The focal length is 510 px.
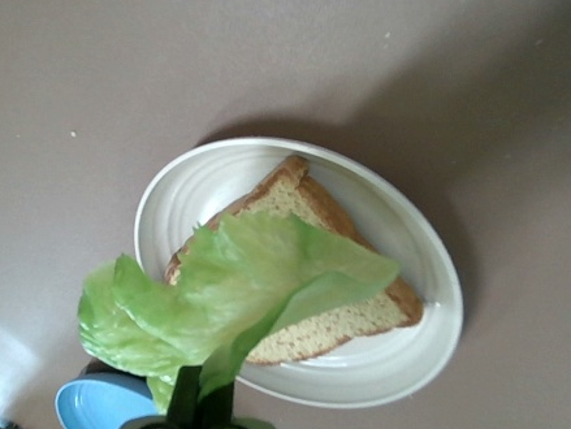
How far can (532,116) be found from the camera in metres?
0.228

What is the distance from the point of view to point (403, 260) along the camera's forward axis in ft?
0.922

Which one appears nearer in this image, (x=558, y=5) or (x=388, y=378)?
(x=558, y=5)

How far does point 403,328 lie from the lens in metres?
0.303

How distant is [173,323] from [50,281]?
324 mm

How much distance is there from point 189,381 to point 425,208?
0.168 metres

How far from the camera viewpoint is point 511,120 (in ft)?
0.761

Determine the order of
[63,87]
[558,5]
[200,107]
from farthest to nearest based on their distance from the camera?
[63,87]
[200,107]
[558,5]

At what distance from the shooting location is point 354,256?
157mm

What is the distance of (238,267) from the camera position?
15.1 centimetres

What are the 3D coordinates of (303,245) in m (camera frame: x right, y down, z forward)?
(0.005, 0.009, 0.154)

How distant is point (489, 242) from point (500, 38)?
0.340 ft

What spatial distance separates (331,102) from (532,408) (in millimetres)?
226

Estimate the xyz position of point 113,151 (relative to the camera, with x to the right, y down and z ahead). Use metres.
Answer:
(-0.112, -0.041, 0.320)

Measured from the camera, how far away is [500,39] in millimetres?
215

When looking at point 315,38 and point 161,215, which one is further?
point 161,215

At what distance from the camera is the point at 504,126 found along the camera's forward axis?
0.769ft

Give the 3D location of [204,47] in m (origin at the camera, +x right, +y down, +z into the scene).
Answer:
(-0.042, -0.087, 0.260)

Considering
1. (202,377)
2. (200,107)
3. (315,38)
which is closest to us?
(202,377)

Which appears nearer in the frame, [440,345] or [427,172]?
[427,172]

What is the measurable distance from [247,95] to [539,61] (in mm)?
135

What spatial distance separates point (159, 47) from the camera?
0.269 m

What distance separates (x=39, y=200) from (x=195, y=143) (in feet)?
0.521
